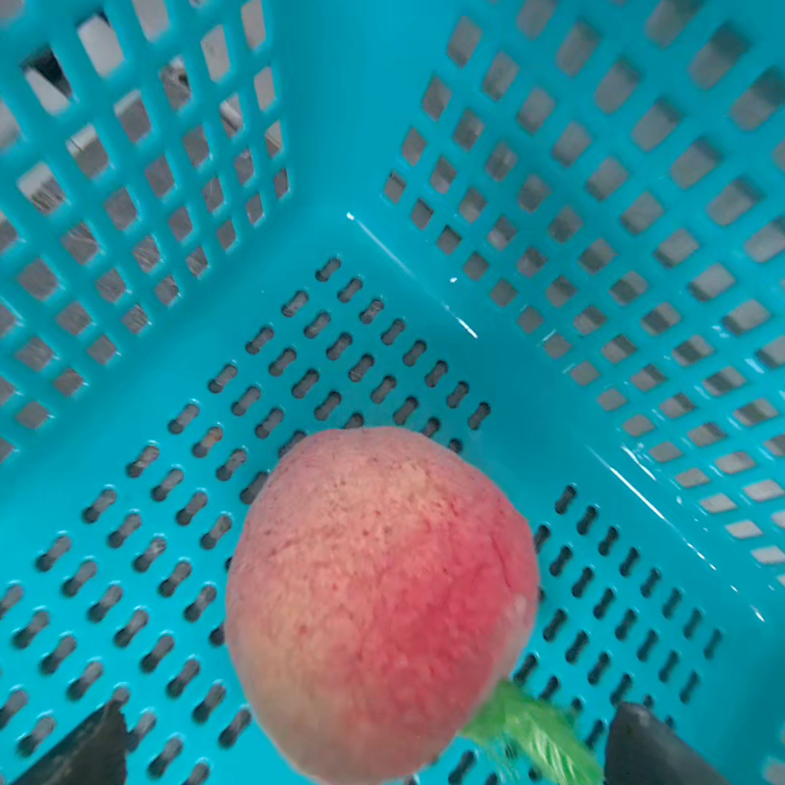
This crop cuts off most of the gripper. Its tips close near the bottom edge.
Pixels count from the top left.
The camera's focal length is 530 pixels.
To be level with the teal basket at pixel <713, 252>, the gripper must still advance 0.056 m.
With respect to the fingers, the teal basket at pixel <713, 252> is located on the right.
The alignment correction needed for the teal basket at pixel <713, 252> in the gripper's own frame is 0.074 m to the right and 0.071 m up.
